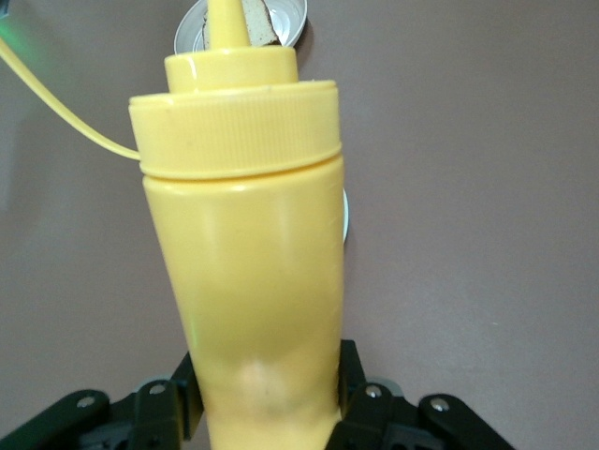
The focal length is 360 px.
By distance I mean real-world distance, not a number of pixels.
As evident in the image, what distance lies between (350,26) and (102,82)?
39.4 cm

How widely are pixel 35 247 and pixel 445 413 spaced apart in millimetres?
537

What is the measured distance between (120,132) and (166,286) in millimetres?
255

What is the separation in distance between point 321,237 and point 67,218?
1.636 feet

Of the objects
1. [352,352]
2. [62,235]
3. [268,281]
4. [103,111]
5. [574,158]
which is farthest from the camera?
[103,111]

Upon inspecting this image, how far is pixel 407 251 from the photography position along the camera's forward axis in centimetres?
34.7

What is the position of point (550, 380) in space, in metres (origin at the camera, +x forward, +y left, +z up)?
(0.280, -0.194, -0.120)

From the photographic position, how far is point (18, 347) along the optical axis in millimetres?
416

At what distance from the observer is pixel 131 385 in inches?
14.31

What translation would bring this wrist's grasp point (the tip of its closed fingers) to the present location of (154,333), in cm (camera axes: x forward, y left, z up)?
(21.6, 14.4, -5.2)

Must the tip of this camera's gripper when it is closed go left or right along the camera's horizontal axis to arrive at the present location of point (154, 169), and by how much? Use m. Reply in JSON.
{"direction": "left", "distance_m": 0.021}

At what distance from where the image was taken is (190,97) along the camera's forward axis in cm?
7.1

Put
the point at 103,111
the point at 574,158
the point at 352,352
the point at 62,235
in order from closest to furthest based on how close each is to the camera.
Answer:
the point at 352,352 < the point at 574,158 < the point at 62,235 < the point at 103,111

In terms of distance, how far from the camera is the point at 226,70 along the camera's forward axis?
0.07 meters

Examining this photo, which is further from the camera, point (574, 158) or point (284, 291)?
point (574, 158)

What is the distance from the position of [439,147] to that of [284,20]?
11.49 inches

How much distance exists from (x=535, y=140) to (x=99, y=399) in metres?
0.41

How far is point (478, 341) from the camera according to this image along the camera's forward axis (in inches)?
11.90

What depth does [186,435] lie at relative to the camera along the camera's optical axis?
12.0 centimetres

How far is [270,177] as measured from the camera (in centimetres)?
7.7

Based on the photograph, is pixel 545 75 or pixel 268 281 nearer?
pixel 268 281

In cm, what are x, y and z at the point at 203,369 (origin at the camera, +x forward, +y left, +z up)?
(10.3, 2.8, -4.1)

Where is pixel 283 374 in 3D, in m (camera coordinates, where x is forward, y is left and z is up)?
(0.097, 0.005, -0.040)

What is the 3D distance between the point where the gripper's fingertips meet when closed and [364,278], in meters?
0.20

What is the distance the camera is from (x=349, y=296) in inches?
13.55

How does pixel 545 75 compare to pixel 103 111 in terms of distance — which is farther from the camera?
pixel 103 111

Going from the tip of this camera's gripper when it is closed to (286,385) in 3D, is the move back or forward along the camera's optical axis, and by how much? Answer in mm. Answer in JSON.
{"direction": "back", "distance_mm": 65}
